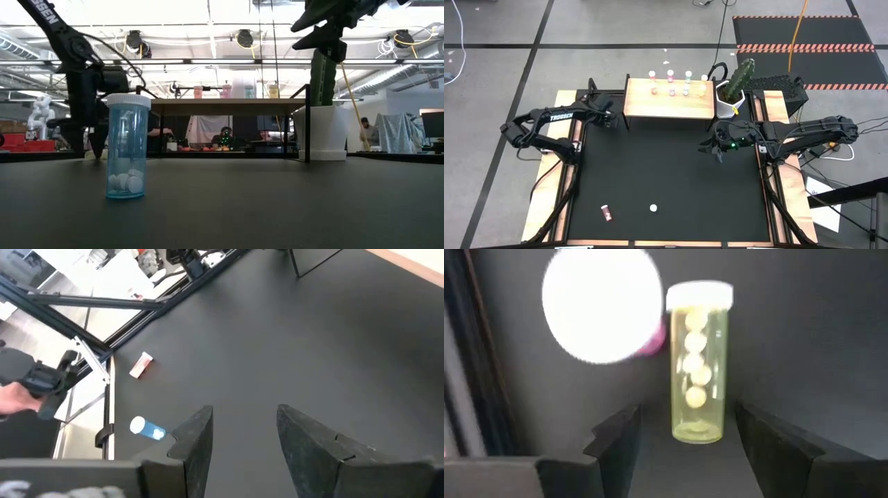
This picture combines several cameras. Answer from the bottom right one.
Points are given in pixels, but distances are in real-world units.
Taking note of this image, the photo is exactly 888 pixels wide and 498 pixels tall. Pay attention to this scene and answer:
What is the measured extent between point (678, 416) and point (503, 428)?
89 mm

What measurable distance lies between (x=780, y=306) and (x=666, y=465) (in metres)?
0.097

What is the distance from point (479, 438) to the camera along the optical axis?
0.102 meters

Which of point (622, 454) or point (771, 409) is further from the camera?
point (771, 409)

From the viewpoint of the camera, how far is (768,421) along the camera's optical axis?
8.1 centimetres

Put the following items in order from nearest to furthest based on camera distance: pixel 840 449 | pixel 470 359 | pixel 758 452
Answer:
1. pixel 840 449
2. pixel 758 452
3. pixel 470 359

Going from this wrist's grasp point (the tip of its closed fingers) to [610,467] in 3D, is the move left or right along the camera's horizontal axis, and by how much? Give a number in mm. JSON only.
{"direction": "left", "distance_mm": 27}

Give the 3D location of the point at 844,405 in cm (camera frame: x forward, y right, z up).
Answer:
(10.9, 8.7, -1.5)

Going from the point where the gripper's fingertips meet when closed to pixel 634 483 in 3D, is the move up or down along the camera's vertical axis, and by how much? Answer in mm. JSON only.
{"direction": "down", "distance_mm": 37}

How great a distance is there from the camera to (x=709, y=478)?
0.115m

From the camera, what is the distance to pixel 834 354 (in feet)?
0.354

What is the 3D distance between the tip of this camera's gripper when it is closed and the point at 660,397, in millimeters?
17

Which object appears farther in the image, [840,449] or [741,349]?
[741,349]

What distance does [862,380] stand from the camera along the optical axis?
0.355 feet

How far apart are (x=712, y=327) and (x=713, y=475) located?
75 millimetres

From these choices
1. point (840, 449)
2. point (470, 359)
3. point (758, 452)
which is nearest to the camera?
point (840, 449)

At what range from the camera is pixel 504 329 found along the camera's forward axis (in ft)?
0.373

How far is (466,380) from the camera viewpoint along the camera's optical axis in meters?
0.102

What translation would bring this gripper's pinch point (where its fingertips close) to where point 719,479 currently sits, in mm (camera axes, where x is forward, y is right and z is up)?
(5, 16, -34)

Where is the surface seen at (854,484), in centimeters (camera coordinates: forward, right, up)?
(4.5, 3.8, -2.2)

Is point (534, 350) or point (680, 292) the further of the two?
point (534, 350)

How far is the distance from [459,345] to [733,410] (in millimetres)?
132

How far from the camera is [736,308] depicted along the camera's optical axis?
0.109 metres

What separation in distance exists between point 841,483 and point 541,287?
13.8cm

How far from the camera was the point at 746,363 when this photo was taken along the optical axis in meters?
0.110

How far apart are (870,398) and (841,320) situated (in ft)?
0.134

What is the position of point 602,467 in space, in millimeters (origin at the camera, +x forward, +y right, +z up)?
(62, -18, -25)
